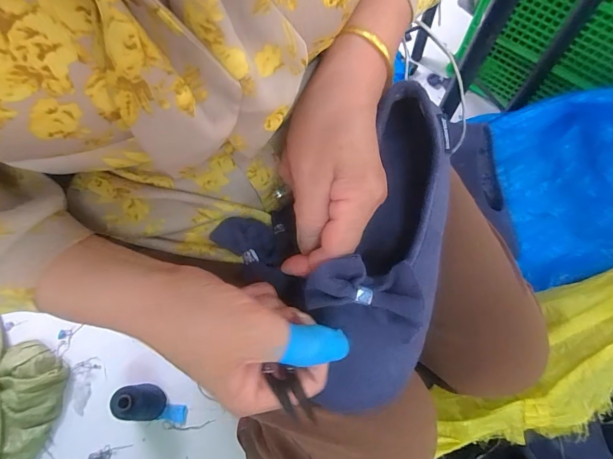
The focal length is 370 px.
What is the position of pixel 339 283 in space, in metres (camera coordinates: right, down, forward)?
(0.021, 0.034, 0.234)

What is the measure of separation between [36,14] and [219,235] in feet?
0.569

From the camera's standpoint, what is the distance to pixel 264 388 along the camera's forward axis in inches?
7.81

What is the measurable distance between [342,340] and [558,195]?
2.103 ft

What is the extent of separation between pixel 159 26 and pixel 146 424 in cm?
71.2

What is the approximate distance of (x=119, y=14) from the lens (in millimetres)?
146

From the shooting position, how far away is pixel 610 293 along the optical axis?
50.5 centimetres

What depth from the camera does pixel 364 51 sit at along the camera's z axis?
0.230m

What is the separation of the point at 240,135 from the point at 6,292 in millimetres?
151

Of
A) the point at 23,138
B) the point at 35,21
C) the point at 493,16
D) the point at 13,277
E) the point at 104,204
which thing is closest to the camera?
the point at 35,21

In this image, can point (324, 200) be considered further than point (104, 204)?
No

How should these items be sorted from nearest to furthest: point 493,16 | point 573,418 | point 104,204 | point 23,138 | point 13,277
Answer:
point 23,138 < point 13,277 < point 104,204 < point 573,418 < point 493,16

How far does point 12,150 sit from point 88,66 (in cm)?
5.6

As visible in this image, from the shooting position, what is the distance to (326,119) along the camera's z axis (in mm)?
221

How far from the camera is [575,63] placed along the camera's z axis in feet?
2.703

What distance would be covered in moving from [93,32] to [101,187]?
12.7cm

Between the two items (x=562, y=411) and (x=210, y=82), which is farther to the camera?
(x=562, y=411)

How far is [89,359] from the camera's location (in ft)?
2.309

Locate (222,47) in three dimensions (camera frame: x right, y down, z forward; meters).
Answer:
(-0.037, -0.080, 0.164)

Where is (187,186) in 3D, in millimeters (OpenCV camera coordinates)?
(-86, -31, 267)

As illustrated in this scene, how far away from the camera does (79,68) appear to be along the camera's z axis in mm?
157

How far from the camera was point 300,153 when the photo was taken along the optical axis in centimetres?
22.5
